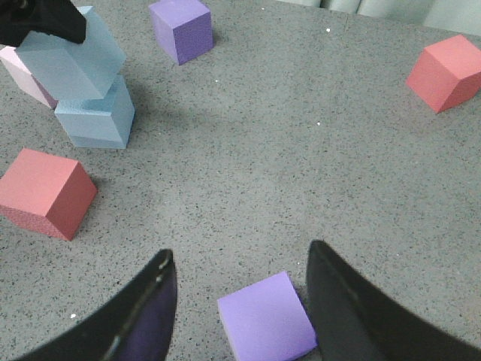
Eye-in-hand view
<question>I'm trying to aim at the purple cube at (267, 327) — tell me the sideways and up/down shift. In inches, please. Use a full sentence.</question>
<answer>The planar move that aligns the end effector with the purple cube at (267, 327) is 0.7 inches right and 5.5 inches down.</answer>
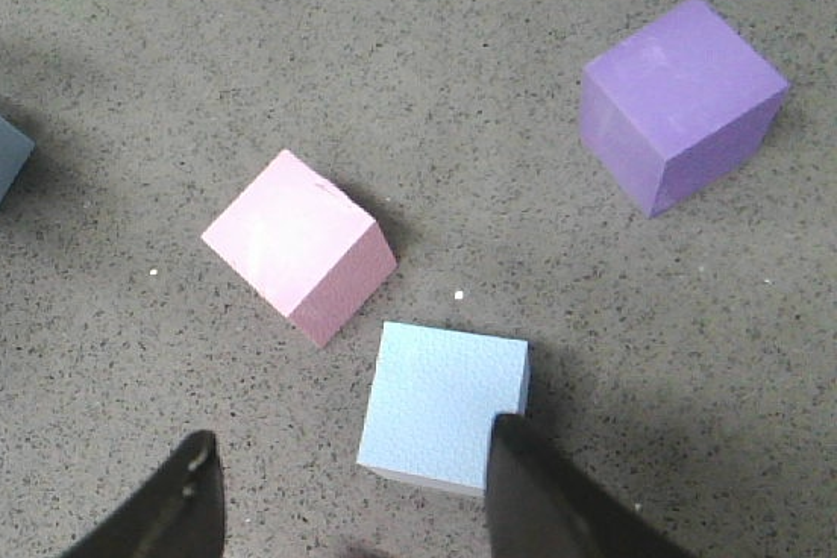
<question>I'm trying to aim at the purple cube at (680, 102) — tell me the sideways and up/down shift. In inches, please. Use a full sentence.</question>
<answer>The planar move that aligns the end effector with the purple cube at (680, 102) is 5.4 inches right and 1.1 inches up.</answer>
